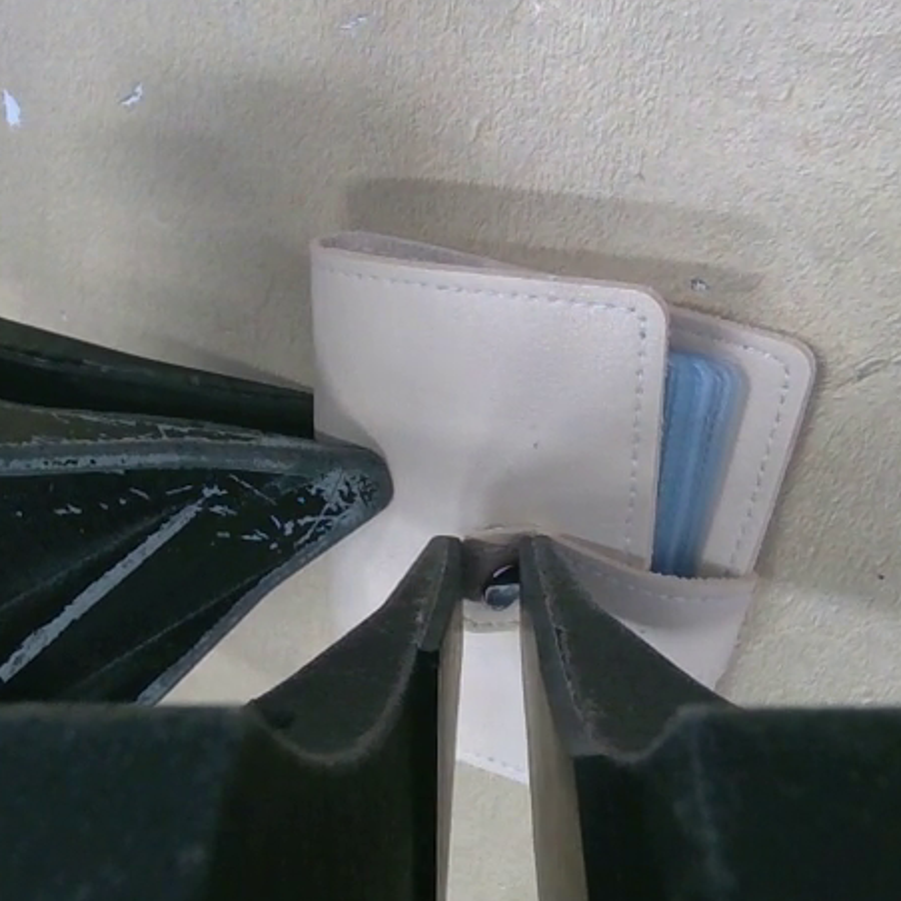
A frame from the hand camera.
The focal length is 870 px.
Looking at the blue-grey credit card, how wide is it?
1.1 cm

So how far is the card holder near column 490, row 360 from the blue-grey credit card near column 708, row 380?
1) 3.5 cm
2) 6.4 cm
1)

